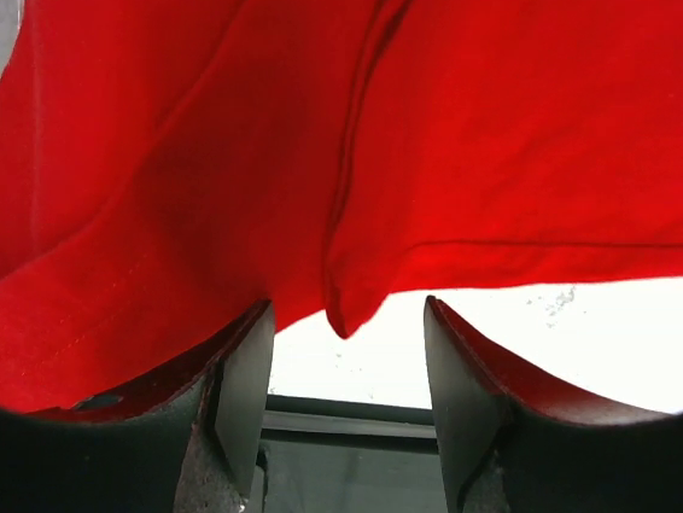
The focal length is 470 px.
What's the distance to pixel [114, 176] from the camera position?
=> 16.3 cm
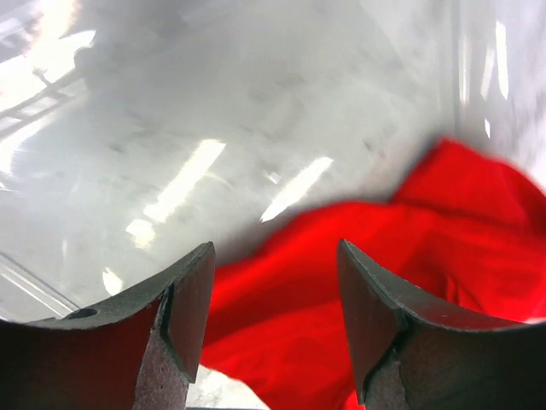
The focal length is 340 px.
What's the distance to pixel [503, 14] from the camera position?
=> 21.7 cm
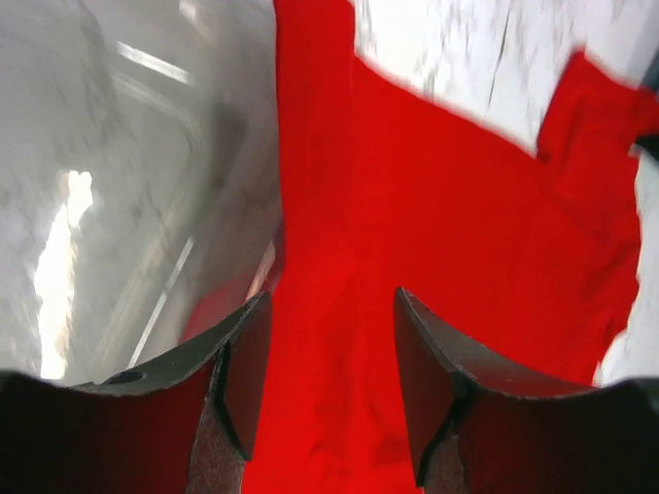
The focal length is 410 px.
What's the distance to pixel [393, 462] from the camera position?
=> 39.7 cm
